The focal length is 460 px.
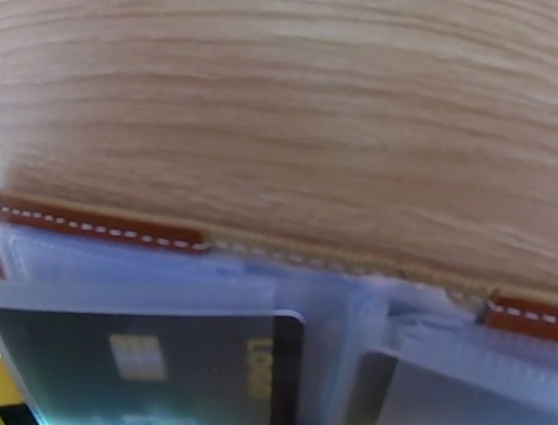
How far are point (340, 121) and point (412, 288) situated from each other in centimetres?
2.7

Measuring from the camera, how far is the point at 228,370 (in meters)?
0.075

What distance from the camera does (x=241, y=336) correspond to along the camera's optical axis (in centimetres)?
7.1

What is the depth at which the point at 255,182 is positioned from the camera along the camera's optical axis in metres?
0.065

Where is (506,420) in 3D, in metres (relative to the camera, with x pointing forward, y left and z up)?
(0.069, -0.042, -0.038)

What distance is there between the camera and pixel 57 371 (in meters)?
0.077

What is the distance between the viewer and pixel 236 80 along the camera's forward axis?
0.192ft

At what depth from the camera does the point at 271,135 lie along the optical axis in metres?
0.061

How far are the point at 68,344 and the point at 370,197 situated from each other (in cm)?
5.9

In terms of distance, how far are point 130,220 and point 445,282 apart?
53 millimetres

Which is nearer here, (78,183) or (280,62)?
(280,62)

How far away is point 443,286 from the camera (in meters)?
0.064

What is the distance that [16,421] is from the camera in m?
0.080

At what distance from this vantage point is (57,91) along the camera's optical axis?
6.8cm

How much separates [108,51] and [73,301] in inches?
1.63

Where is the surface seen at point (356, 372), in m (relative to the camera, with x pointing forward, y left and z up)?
(0.073, -0.013, -0.027)

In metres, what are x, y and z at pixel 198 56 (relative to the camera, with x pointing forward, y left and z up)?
(0.058, 0.011, 0.021)

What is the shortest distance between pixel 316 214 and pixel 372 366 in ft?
0.092

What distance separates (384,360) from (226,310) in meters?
0.027
